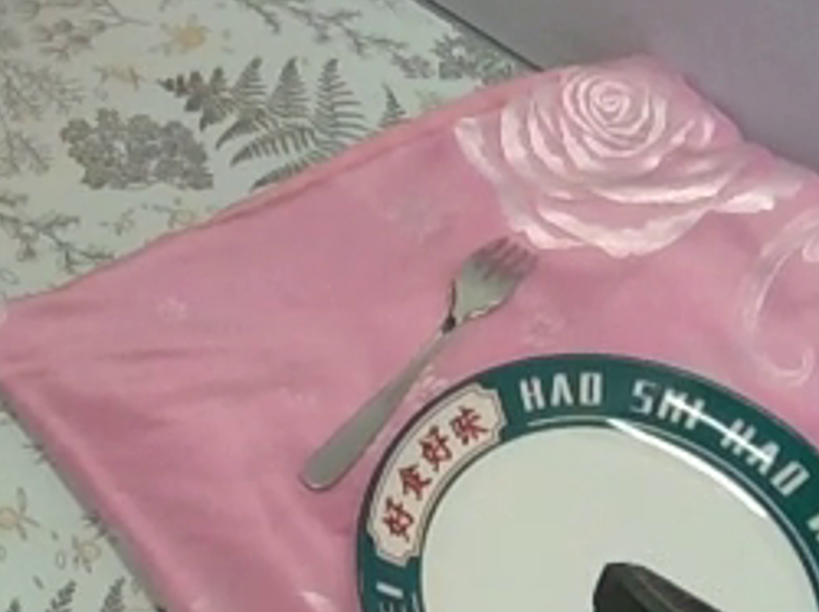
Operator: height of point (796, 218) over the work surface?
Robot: roughly 3.2 cm
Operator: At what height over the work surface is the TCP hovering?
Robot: roughly 28.4 cm
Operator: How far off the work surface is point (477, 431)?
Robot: roughly 1.6 cm
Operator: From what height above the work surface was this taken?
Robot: roughly 41.8 cm
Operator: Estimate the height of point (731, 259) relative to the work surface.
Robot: roughly 1.8 cm
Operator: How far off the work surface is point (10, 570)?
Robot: roughly 0.0 cm
